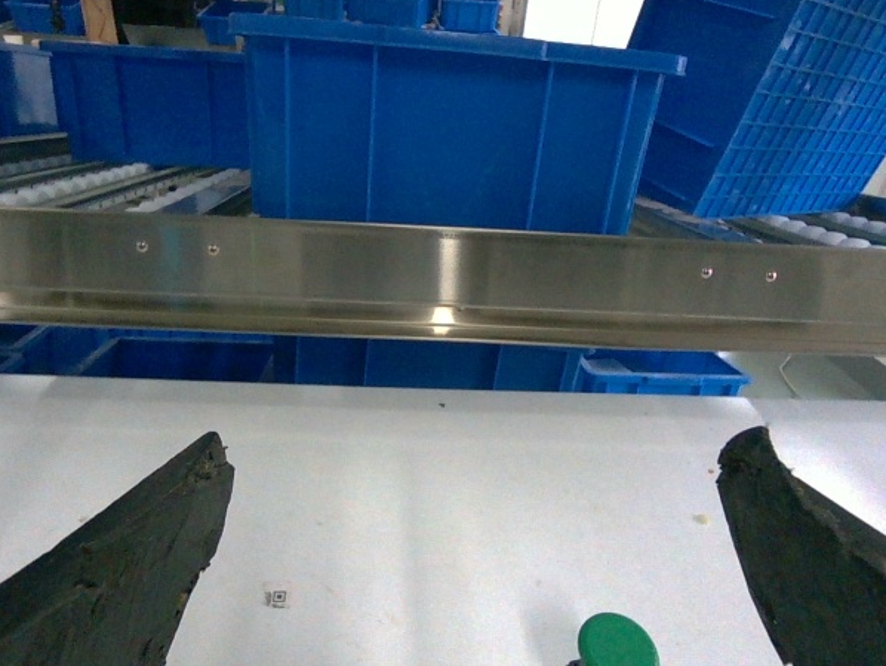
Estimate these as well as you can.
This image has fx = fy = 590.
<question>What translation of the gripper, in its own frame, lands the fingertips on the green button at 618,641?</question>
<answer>right 3.6in; down 8.7in; forward 3.9in</answer>
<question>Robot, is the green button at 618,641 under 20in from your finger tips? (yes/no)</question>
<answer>yes</answer>
